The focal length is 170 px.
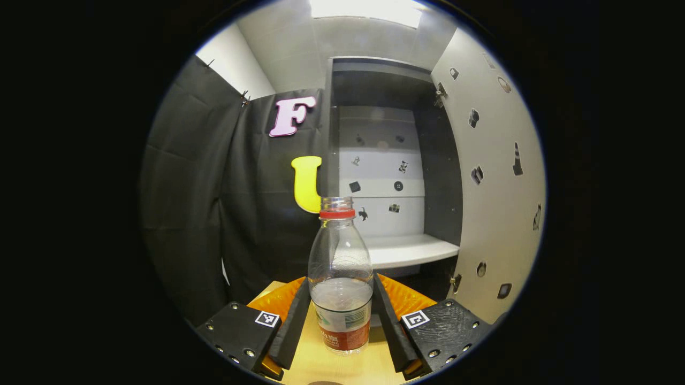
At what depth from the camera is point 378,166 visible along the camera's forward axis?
708 mm

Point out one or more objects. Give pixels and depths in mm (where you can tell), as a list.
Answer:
- clear plastic bottle (341, 278)
- wooden table (342, 366)
- cabinet (382, 176): 702 mm

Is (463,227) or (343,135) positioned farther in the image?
(343,135)

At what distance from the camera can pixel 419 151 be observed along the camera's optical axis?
2.321 ft

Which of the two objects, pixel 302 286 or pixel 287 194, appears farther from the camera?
pixel 287 194

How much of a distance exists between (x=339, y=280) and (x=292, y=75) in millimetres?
3258

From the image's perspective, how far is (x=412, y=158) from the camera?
2.320 feet

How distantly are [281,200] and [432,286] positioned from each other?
872 mm

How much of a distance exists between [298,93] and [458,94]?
3.830 feet

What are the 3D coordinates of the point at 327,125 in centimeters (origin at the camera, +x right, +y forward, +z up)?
(-3.4, 40.0, 19.8)

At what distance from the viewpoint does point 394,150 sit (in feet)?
2.348

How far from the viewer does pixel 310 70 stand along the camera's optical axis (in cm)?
205.0

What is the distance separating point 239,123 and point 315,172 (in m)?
0.858

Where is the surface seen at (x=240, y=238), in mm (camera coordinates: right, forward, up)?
(-625, 891, -312)

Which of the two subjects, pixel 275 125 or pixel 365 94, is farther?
pixel 275 125

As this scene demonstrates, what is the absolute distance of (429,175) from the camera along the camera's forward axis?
59.4cm

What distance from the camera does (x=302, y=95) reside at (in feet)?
3.487

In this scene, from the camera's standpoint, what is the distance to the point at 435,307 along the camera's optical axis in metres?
0.072
